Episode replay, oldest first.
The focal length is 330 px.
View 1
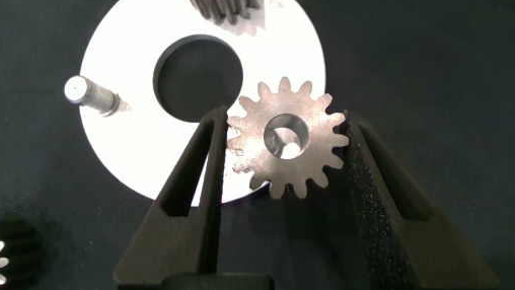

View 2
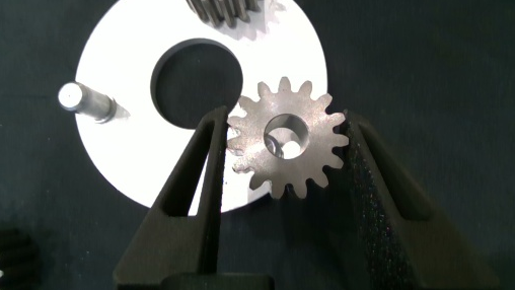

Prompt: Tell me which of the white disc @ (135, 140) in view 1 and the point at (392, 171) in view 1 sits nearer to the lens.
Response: point at (392, 171) in view 1

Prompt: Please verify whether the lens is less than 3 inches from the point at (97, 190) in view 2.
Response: no

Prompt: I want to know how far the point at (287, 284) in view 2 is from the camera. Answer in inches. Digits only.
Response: 6.5

